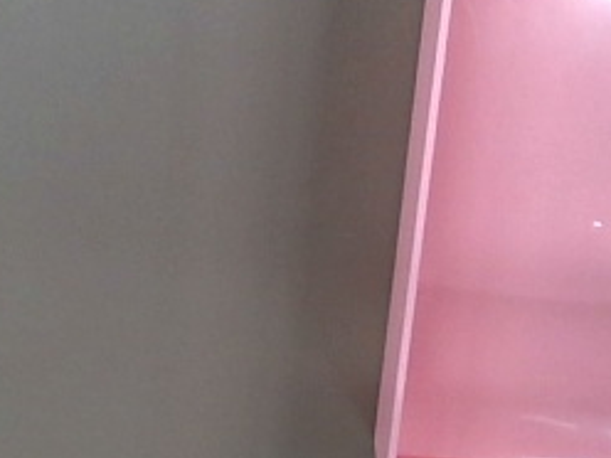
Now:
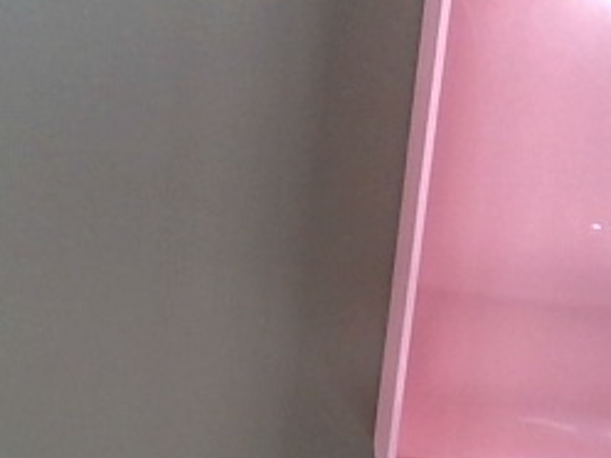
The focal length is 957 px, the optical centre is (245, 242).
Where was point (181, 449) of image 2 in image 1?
[181, 447]
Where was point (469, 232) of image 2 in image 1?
[470, 230]
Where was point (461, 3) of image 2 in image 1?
[462, 0]
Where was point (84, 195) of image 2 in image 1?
[85, 193]
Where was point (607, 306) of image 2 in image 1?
[608, 304]
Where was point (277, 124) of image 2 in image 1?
[277, 121]
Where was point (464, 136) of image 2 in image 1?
[465, 134]
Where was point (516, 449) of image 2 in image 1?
[517, 447]
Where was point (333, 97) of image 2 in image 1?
[334, 94]
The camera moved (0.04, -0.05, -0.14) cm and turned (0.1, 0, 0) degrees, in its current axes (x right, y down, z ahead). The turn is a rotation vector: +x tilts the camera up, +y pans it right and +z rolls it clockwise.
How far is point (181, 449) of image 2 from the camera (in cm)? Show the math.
In image 1: (181, 447)
Lens distortion: small
Corrected for the turn = (181, 447) rotated by (-0.1, 0, 0) degrees = (181, 449)
Shift in x = 181 - 181 = 0 px, too small to triangulate
Depth by eye ≈ 58.0 cm
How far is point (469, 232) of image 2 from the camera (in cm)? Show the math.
In image 1: (470, 230)
Lens distortion: small
Corrected for the turn = (470, 230) rotated by (-0.1, 0, 0) degrees = (470, 232)
Shift in x = 470 - 469 = 1 px, too small to triangulate
Depth by eye ≈ 54.6 cm
